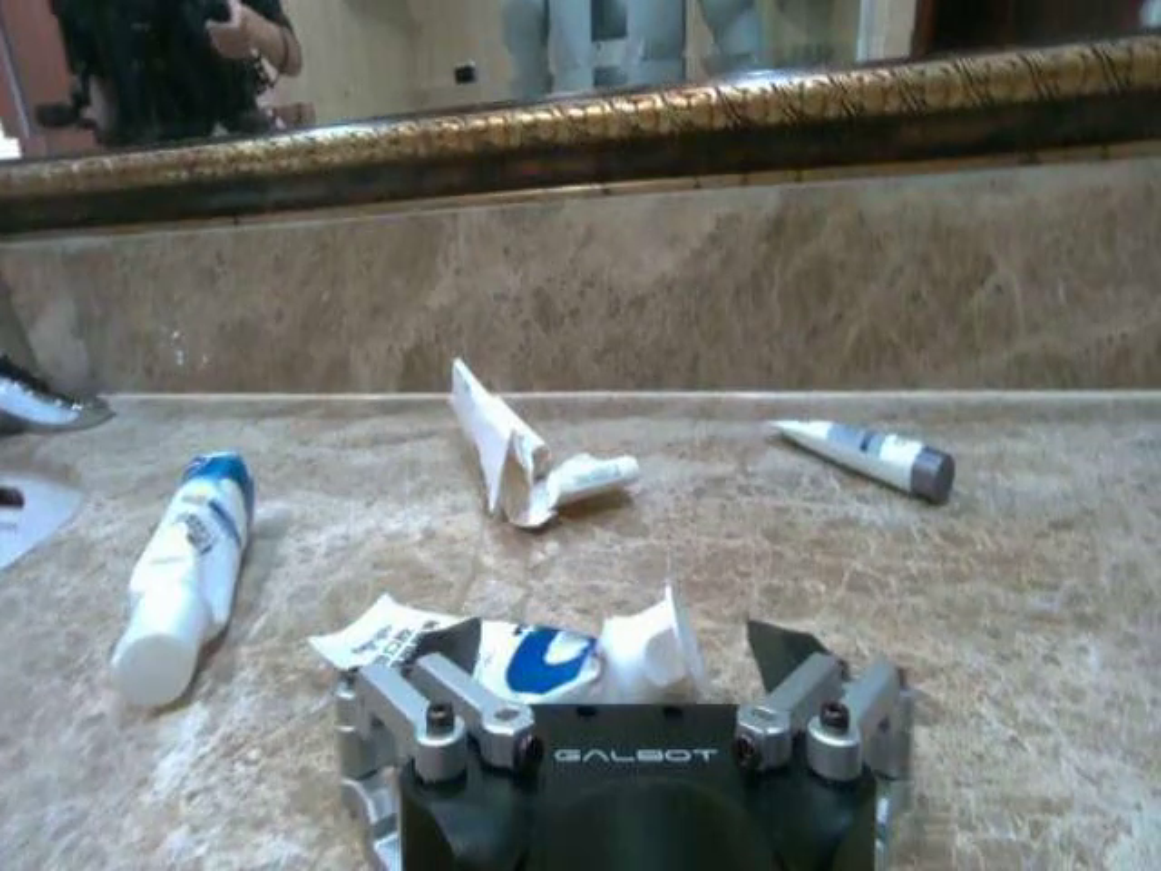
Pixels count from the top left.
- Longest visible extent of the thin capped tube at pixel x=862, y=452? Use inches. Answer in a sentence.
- Judging from the image, the thin capped tube at pixel x=862, y=452 is about 3.6in long.
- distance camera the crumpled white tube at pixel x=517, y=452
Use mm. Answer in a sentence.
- The crumpled white tube at pixel x=517, y=452 sits 330mm from the camera.
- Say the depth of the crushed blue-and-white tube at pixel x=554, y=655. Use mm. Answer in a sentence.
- The distance from the camera to the crushed blue-and-white tube at pixel x=554, y=655 is 226mm.
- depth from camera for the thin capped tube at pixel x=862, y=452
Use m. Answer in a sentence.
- Measured from the camera, the thin capped tube at pixel x=862, y=452 is 0.348m away.
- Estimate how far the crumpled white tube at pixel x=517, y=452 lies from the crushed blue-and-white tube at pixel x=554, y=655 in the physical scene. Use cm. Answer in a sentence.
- distance from the crushed blue-and-white tube at pixel x=554, y=655 to the crumpled white tube at pixel x=517, y=452 is roughly 12.2cm
